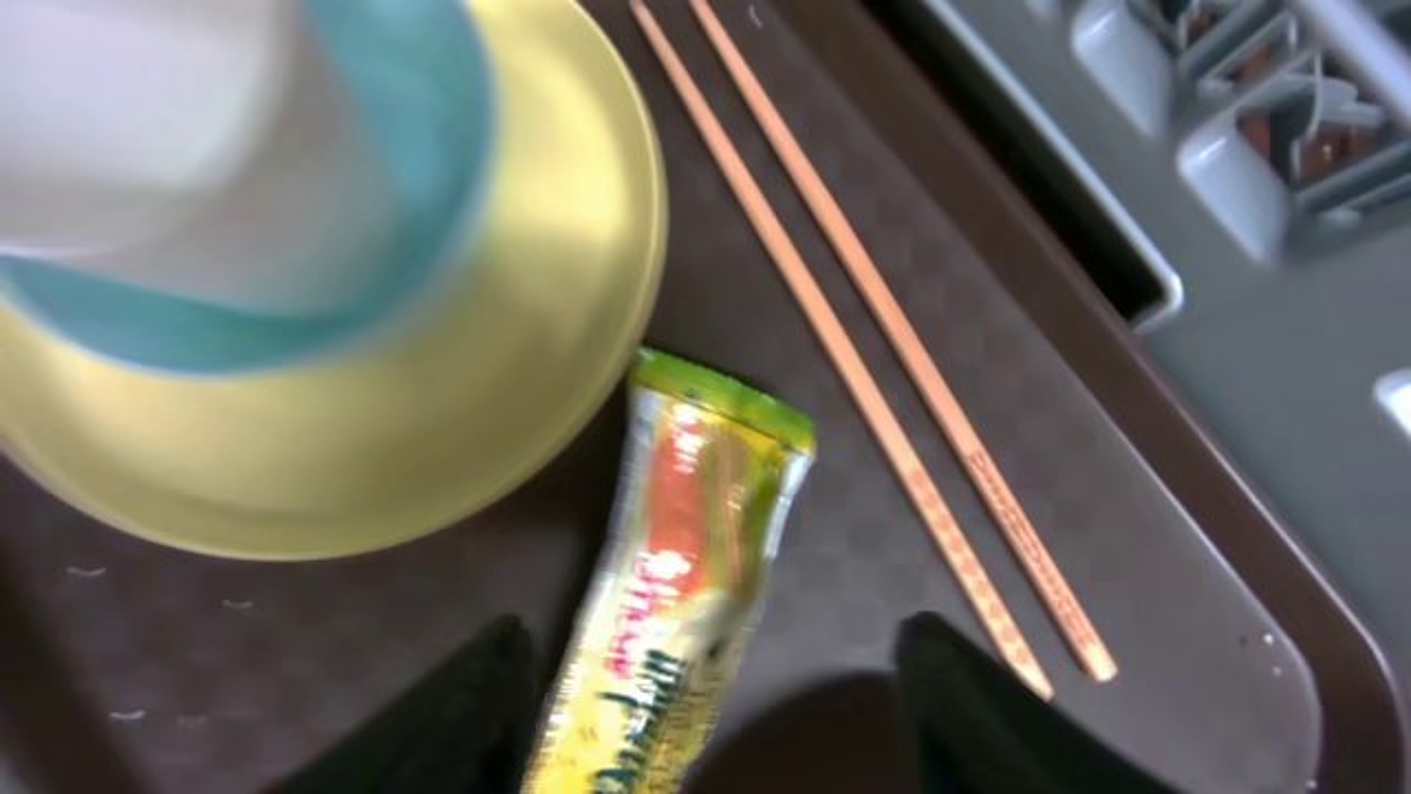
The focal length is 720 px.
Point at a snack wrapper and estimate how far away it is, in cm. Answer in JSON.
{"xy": [717, 459], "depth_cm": 19.2}
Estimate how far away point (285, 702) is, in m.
0.188
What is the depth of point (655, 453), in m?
0.192
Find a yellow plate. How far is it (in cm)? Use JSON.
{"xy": [320, 462], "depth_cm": 19.5}
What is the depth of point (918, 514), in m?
0.209
